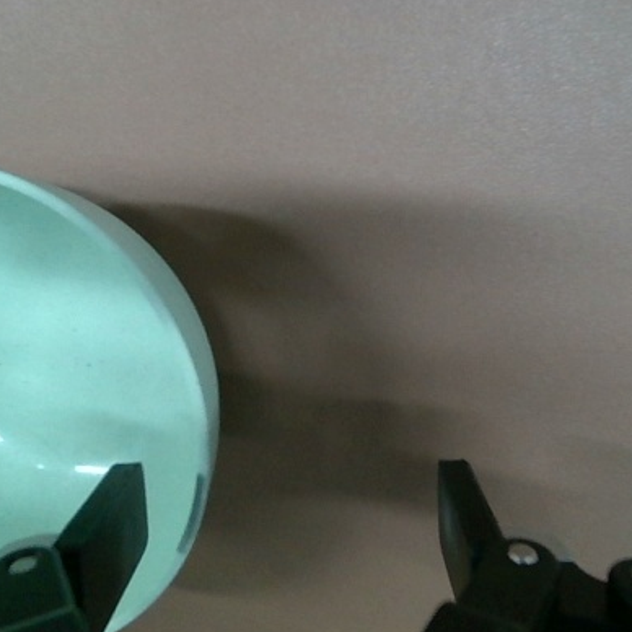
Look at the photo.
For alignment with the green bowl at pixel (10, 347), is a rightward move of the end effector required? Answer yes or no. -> No.
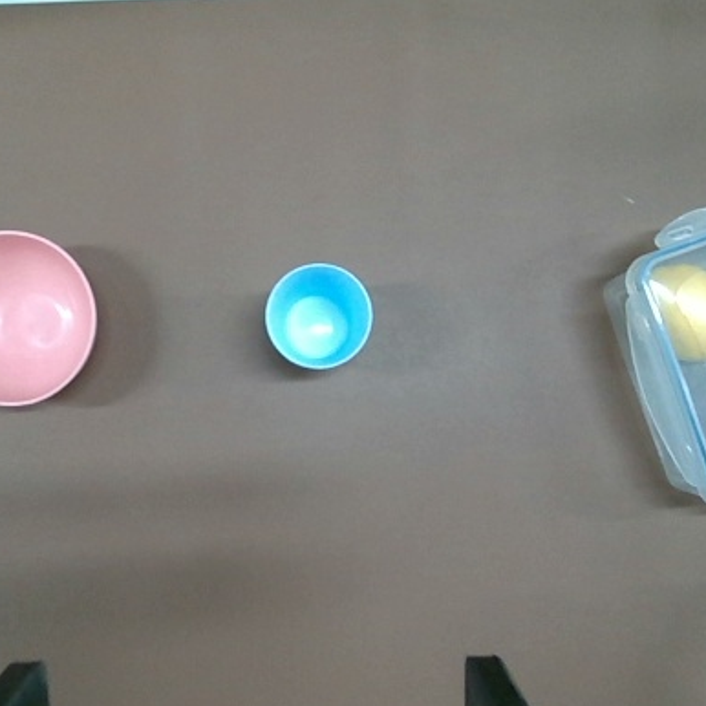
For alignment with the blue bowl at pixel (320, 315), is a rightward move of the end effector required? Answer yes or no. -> Yes.
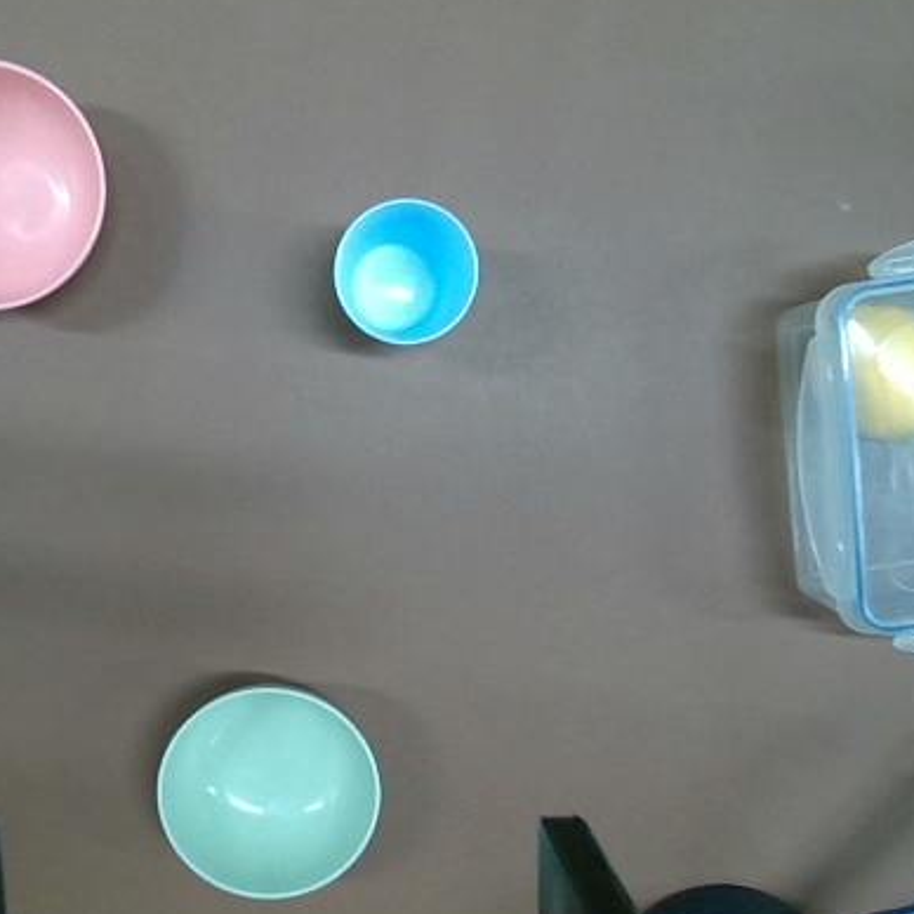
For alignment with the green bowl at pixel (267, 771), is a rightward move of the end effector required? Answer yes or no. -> No.
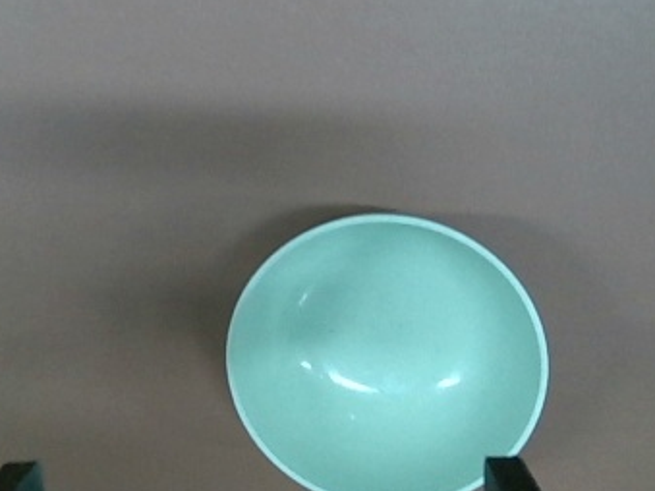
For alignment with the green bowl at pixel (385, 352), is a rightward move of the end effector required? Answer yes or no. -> Yes.
